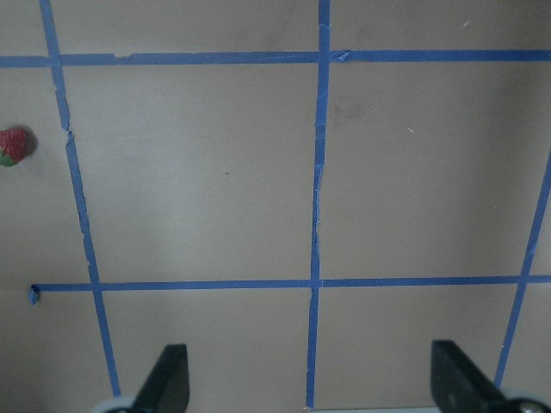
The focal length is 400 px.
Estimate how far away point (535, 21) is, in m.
0.35
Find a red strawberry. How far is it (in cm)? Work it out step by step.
Location: (12, 138)
Edge pixels: (13, 128), (13, 164)
Size in the image = 164 - 128 = 36 px
Physical size ≈ 3.4 cm
Distance = focal length · physical size / size in the image = 400 · 3.4 / 36 = 37.8 cm
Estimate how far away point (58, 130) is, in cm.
38.1
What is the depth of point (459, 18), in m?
0.35
